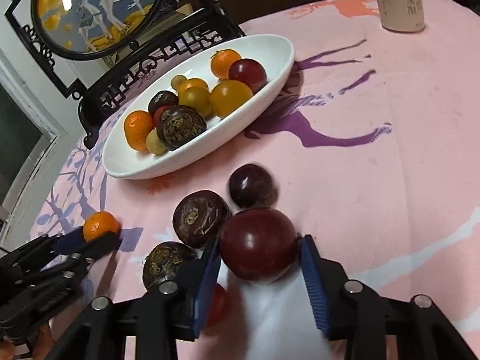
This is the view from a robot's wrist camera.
What distance separates the bench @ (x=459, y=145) from the camera?
(a) 6.2 centimetres
(b) 1.7 centimetres
(c) 11.6 centimetres
(d) 3.3 centimetres
c
Is the breadth of the large dark-red plum smaller than 2 centimetres?
(a) Yes
(b) No
b
distance from camera to the large dark-red plum?
(a) 17.2 centimetres
(b) 10.5 centimetres
b
